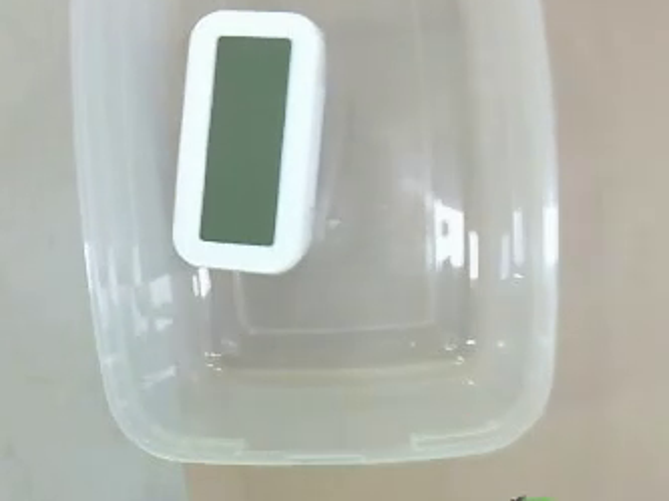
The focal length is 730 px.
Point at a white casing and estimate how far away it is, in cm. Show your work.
Position in the image: (302, 137)
Opposite edges: (239, 269), (261, 13)
Apparent size = √((261 − 239)² + (269 − 13)²) = 257 px
Real size ≈ 13.6 cm
Depth = focal length × real size ÷ apparent size = 730 × 13.6 ÷ 257 = 38.6 cm
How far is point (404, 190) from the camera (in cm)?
40.6
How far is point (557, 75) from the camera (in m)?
0.378
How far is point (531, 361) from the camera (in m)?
0.311
